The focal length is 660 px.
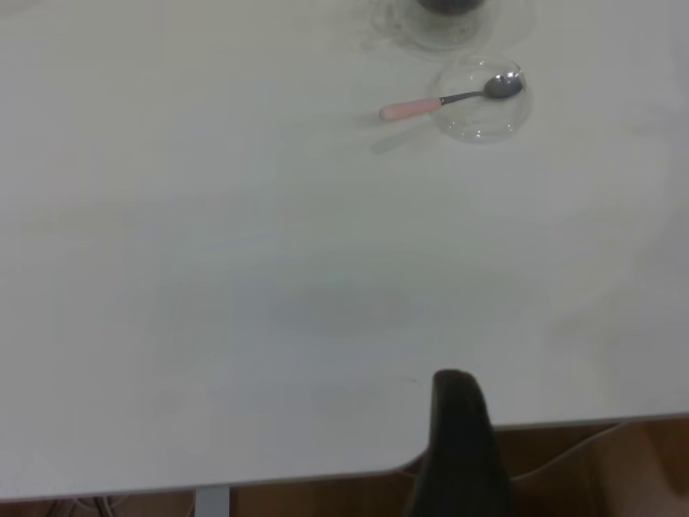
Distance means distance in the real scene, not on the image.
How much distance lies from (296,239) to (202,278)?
7.8cm

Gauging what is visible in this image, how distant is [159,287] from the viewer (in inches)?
19.72

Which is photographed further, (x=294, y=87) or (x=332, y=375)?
(x=294, y=87)

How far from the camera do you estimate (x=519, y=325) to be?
484mm

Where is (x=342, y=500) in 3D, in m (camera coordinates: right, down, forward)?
(-0.017, 0.449, 1.270)

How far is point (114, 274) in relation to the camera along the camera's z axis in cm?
50.6

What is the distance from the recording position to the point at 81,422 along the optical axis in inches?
17.98

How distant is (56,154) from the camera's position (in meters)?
0.56

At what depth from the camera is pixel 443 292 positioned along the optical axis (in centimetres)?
49.6

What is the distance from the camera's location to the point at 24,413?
1.509 ft

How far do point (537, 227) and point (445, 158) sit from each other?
95 millimetres

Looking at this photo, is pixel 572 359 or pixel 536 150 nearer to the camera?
pixel 572 359

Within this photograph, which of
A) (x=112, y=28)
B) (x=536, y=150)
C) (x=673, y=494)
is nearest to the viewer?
(x=536, y=150)

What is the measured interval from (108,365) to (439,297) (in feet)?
0.81

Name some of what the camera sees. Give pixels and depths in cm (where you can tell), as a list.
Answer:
- glass cup (448,16)
- spoon (448,100): 57.2 cm
- lid (480,120): 56.6 cm
- table (268,269): 50.6 cm

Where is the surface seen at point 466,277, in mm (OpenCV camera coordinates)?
(87, 8, 502)

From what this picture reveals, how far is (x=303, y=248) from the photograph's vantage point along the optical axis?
1.687 ft

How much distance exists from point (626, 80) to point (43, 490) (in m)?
0.56
